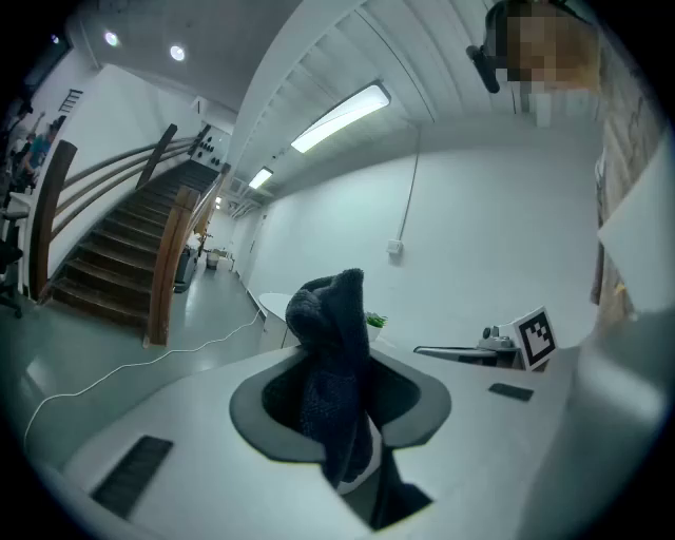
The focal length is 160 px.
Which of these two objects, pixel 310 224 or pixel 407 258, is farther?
pixel 310 224

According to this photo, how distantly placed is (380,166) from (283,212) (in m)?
2.00

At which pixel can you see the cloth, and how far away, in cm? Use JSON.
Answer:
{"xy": [329, 328], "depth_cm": 7.6}

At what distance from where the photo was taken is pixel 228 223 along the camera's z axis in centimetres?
466.0

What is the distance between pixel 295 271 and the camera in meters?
1.88

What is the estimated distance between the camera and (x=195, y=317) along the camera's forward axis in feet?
4.74

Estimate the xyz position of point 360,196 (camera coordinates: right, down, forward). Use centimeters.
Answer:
(21.6, -68.0, 142.9)

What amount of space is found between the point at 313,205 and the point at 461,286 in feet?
6.13

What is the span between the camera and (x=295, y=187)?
8.818ft

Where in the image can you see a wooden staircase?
(117, 254)

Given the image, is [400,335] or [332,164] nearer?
[400,335]

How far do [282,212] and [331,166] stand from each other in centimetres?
131.0

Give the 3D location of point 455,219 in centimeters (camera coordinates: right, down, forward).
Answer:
(70.4, -28.8, 80.3)

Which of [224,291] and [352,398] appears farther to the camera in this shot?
[224,291]

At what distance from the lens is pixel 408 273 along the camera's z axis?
94.5 cm

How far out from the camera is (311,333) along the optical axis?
7.9 centimetres

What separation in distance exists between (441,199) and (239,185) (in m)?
4.28

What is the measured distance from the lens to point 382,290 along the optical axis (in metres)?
1.04

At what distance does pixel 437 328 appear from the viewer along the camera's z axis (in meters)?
0.75
